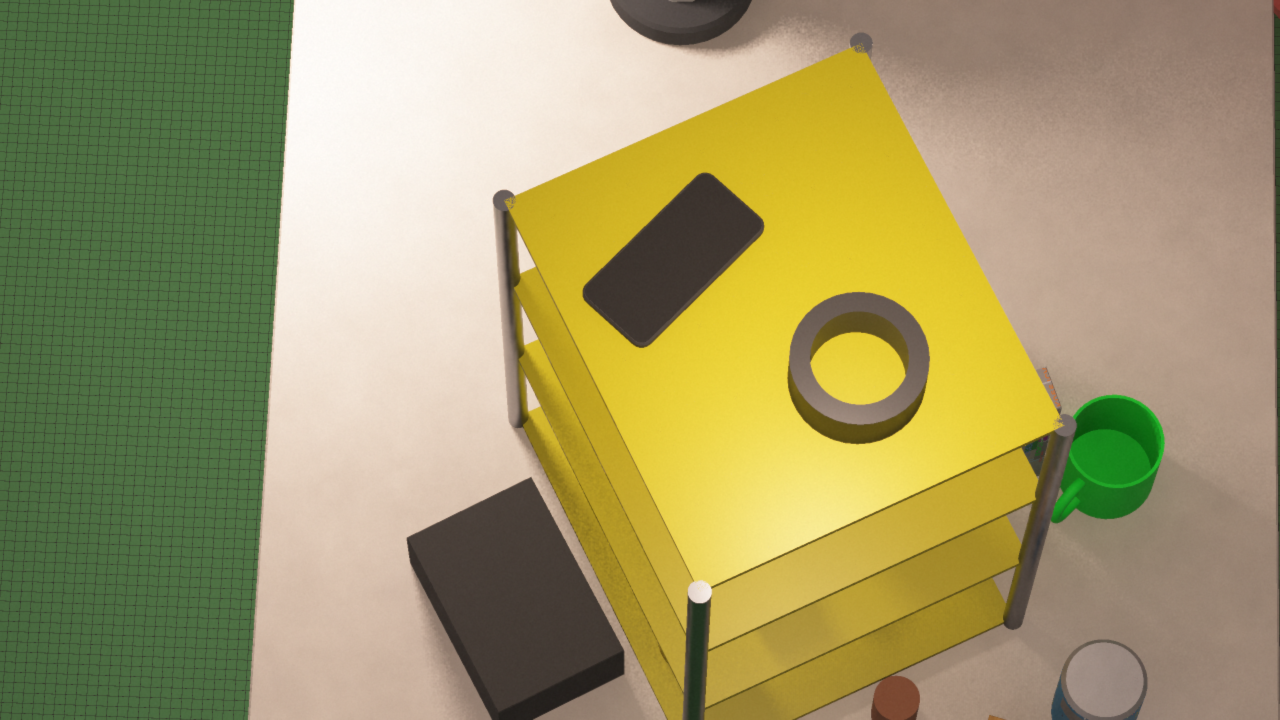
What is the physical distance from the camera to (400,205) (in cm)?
436.9

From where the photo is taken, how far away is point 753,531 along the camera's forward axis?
3706 mm

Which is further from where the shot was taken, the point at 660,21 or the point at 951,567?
the point at 660,21

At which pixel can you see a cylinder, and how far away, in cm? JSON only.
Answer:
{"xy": [895, 699], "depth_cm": 416.2}

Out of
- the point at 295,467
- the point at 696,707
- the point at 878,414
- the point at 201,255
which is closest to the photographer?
the point at 878,414

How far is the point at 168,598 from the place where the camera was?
196.71 inches

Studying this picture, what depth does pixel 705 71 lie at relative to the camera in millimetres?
4413

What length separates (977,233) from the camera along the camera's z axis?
14.308ft

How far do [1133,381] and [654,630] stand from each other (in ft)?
1.795

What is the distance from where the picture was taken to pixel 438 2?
174.62 inches

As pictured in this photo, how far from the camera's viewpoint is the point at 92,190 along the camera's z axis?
5147mm

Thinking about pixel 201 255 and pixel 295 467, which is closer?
pixel 295 467

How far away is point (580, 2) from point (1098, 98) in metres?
0.483

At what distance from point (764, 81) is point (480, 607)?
23.07 inches

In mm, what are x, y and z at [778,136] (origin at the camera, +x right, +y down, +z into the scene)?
(110, -177, 3815)

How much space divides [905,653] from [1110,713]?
21.3 centimetres

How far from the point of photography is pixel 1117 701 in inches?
161.50

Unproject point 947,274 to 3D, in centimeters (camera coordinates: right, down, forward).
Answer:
(24.1, -6.7, 377.7)
